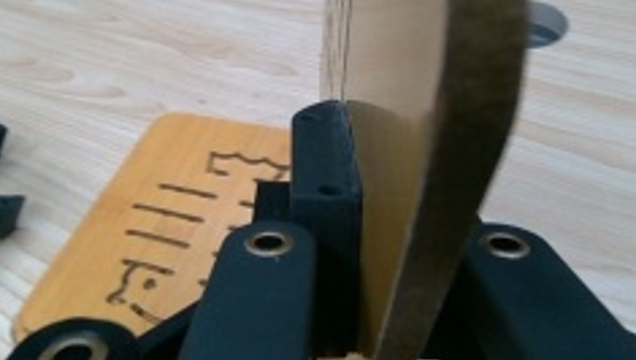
the point at x=499, y=280 depth from viewpoint ... 7.1 centimetres
the point at x=572, y=109 observed depth ... 30.7 centimetres
the point at x=572, y=109 to the point at x=239, y=104 dist ... 18.4 centimetres
the point at x=239, y=104-the point at x=564, y=139 closer to camera ... The point at x=564, y=139
